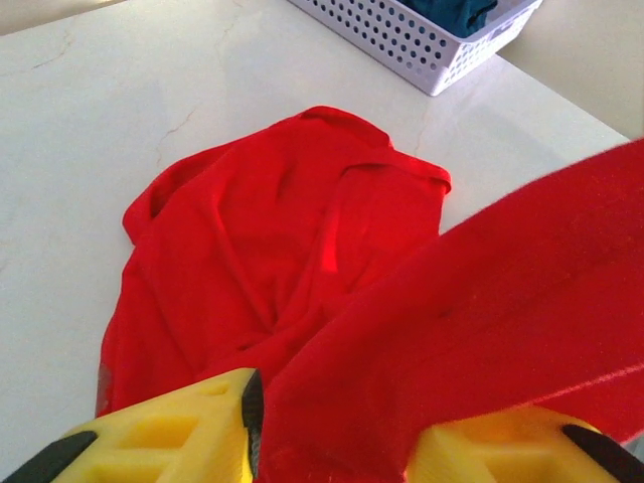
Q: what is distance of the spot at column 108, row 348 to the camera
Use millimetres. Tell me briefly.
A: The camera is separated from the spot at column 108, row 348 by 269 millimetres.
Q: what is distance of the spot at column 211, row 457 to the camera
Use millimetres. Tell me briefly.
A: The camera is separated from the spot at column 211, row 457 by 61 millimetres.
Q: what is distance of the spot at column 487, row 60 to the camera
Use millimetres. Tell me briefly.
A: The camera is separated from the spot at column 487, row 60 by 551 millimetres.
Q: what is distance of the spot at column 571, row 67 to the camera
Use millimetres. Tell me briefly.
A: The camera is separated from the spot at column 571, row 67 by 570 millimetres.
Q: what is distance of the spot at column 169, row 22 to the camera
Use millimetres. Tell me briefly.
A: The camera is separated from the spot at column 169, row 22 by 492 millimetres.
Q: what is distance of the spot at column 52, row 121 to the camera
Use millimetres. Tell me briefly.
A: The camera is separated from the spot at column 52, row 121 by 383 millimetres.
